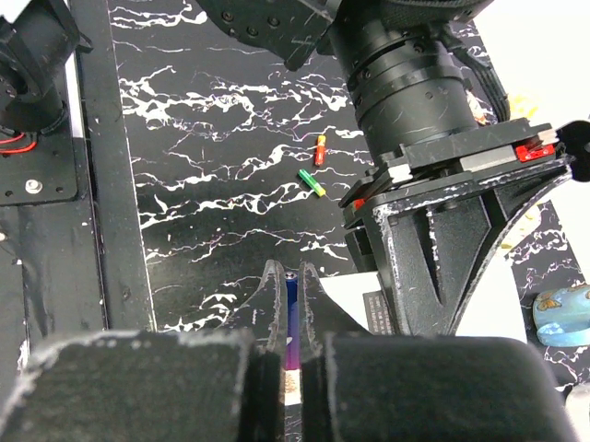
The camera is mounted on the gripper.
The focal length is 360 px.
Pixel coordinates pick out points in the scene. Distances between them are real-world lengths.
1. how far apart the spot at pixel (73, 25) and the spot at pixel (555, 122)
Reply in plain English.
That's roughly 74.9 cm.
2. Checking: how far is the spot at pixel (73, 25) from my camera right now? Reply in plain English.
It's about 29.5 cm away.
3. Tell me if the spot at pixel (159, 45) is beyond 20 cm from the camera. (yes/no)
yes
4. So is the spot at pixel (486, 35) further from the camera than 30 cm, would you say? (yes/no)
yes
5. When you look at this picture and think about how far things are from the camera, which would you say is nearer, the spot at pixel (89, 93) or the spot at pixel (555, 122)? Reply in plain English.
The spot at pixel (89, 93) is nearer.
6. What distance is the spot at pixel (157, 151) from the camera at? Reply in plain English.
Depth: 41.0 cm.
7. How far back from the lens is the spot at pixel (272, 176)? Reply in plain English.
45.6 cm from the camera.
